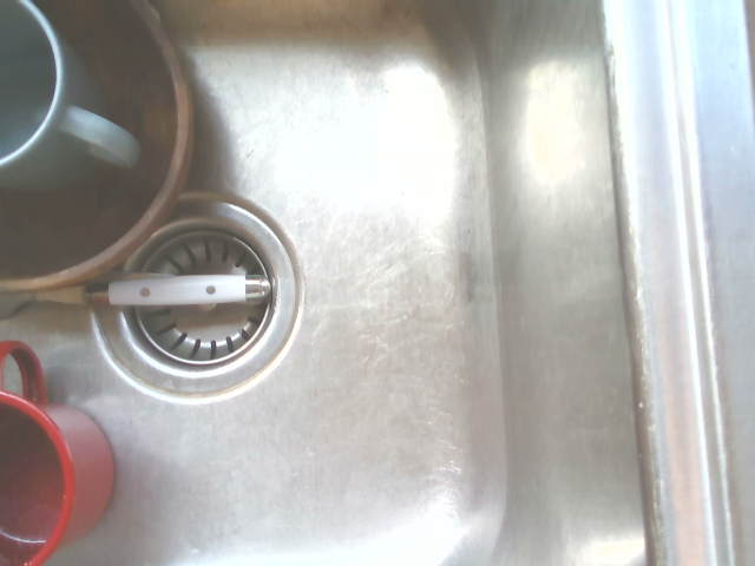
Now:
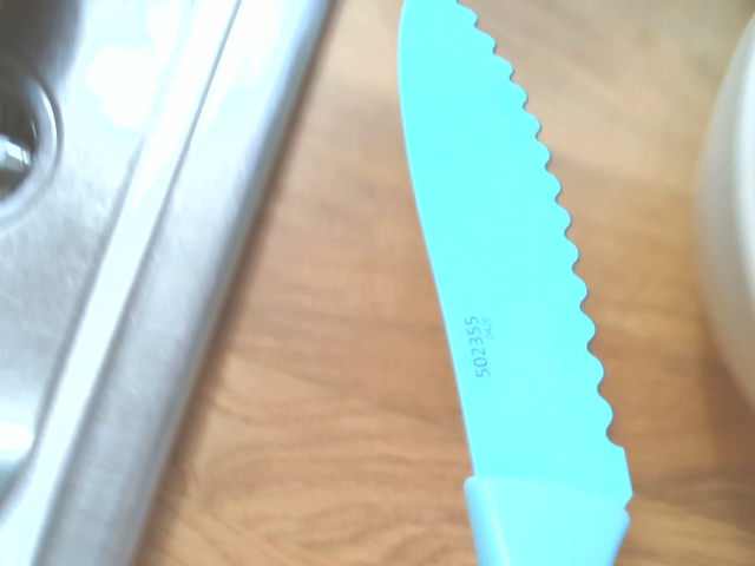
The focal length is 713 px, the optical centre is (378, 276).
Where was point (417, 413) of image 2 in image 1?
out of view
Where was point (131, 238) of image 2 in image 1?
[678, 348]
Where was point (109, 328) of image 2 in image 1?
[697, 457]
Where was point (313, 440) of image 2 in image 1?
out of view
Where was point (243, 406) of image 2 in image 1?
out of view
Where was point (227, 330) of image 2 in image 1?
out of view
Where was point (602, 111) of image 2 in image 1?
out of view
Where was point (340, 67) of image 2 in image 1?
out of view
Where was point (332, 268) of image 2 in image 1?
out of view
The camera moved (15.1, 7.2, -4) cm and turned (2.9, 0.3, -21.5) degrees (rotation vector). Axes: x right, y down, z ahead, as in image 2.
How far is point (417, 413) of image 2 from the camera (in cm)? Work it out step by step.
Match in image 1: out of view, so can't triangulate
Estimated depth ~ 24.5 cm
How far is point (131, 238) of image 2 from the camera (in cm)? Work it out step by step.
Match in image 1: (678, 348)
Lens distortion: small
Without the rotation = (678, 348) rotated by (-2.9, -0.3, 21.5) degrees = (622, 489)
Disparity in x = 622 - 131 = 491 px
Pixels from centre = 622 - 378 = 244 px
Depth = (focal length * move right - pixels from centre * move ahead) / disparity = (713 * 15.1 - 244 * (-4)) / 491 = (10766.3 - (-976)) / 491 = 11742.3 / 491 = 23.9 cm
